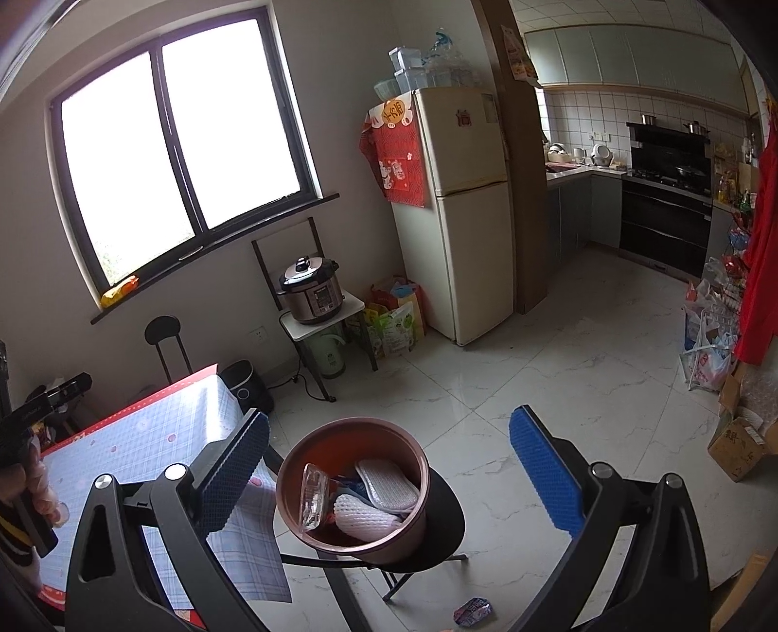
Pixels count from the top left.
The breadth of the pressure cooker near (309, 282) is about 0.3 m.
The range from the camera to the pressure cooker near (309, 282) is 1.3 m.
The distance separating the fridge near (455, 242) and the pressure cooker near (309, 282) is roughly 0.7 m.
